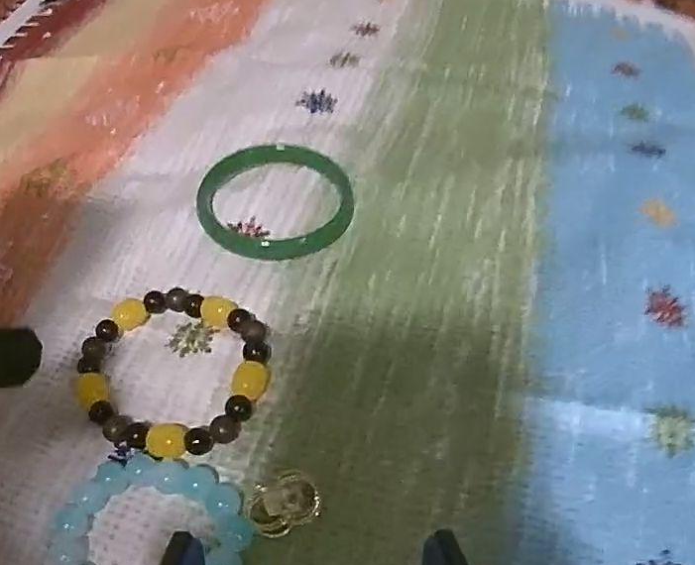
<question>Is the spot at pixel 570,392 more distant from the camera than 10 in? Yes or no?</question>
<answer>no</answer>
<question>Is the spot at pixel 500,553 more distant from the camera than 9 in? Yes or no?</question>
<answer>no</answer>
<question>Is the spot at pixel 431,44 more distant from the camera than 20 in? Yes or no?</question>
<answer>no</answer>
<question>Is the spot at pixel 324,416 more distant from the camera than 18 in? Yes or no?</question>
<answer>no</answer>
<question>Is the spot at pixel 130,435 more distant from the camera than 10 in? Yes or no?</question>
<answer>no</answer>
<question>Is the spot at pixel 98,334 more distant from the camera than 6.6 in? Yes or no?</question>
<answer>yes</answer>
